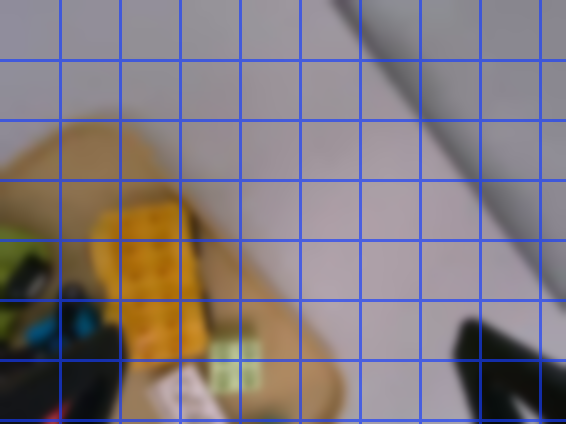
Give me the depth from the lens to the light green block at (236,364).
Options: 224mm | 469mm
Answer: 224mm
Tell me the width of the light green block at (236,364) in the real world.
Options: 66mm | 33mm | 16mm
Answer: 33mm
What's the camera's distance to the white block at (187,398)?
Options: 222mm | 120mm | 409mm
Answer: 222mm
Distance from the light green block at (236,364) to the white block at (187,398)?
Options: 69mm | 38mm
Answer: 38mm
